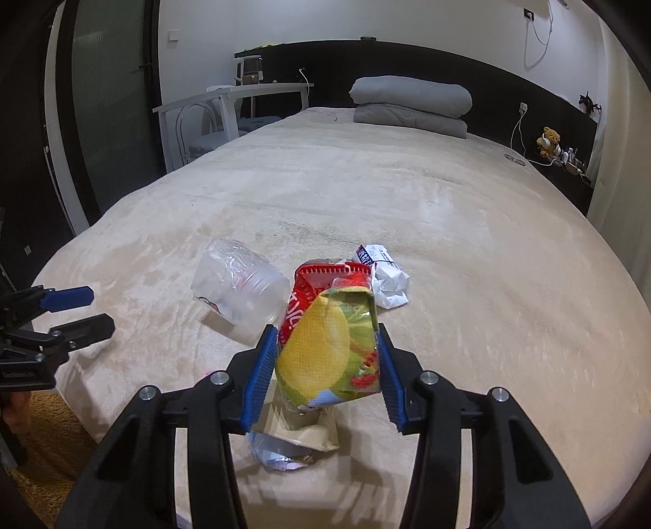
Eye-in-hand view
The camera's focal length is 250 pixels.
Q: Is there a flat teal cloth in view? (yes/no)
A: No.
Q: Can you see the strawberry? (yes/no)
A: No.
Q: I'd like the distance from the camera to the yellow-and-red chip bag. [millimetres]
It may not be in the frame, in which case answer 'unknown'.
A: Roughly 97 mm.
